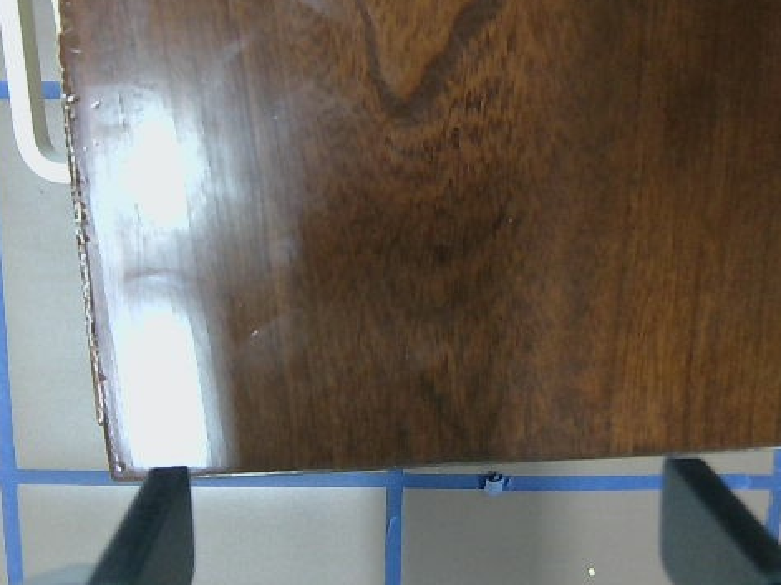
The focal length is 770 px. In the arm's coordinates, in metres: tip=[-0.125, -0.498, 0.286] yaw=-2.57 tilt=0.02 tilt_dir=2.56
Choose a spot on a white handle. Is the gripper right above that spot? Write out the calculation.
White handle: pixel (37, 149)
Spot straight below the gripper: (400, 353)
Gap right in the picture ~ -0.130 m
Gap up in the picture ~ 0.062 m
Picture right, in the arm's axes = (cos(yaw), sin(yaw)) = (cos(-2.57), sin(-2.57)) = (-0.841, -0.541)
Picture up, in the arm's axes = (-sin(yaw), cos(yaw)) = (0.541, -0.841)
Move = gap right * picture right + gap up * picture up = -0.130 * (-0.841, -0.541) + 0.062 * (0.541, -0.841) = (0.143, 0.018) m
Target = tip + move = (-0.125, -0.498) + (0.143, 0.018) = (0.018, -0.480) m
Length of the move = sqrt(0.143**2 + 0.018**2) = 0.144 m
Lined up (within 0.02 m)? 0.144 >= 0.02, so no
